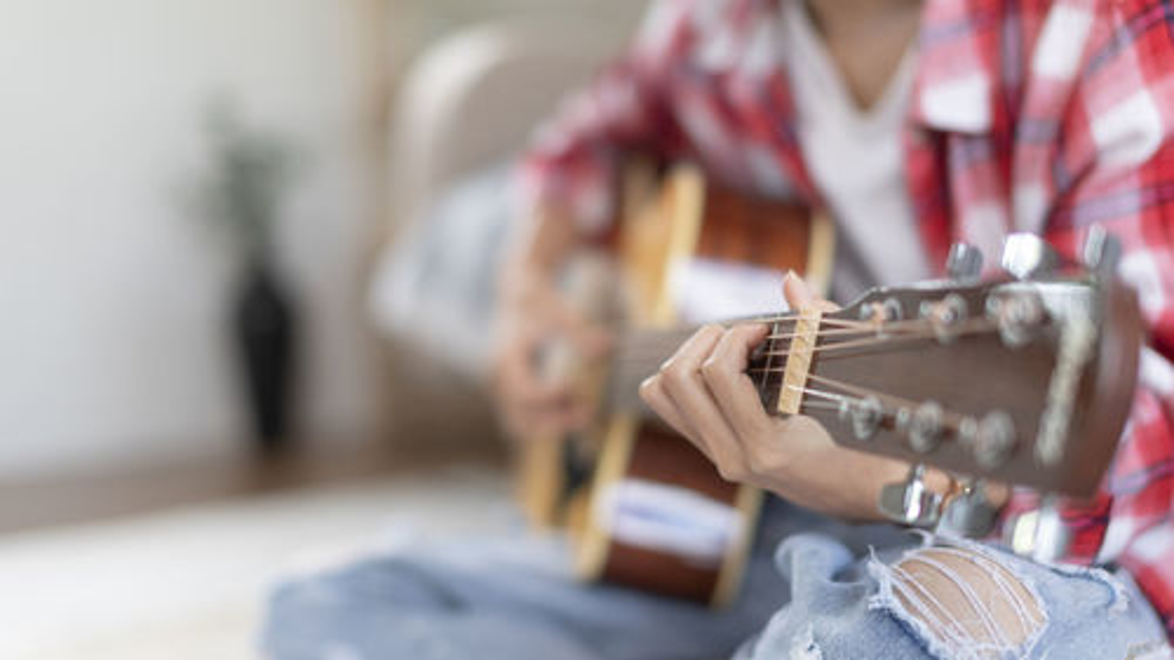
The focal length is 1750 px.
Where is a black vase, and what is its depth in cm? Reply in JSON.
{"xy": [266, 353], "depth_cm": 364.5}
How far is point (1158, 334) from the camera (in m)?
1.368
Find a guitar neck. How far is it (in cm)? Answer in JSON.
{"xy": [947, 374], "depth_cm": 113.7}
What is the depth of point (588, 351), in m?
2.142
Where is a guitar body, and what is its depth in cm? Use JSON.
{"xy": [632, 449], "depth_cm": 184.7}
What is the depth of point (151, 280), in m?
3.630
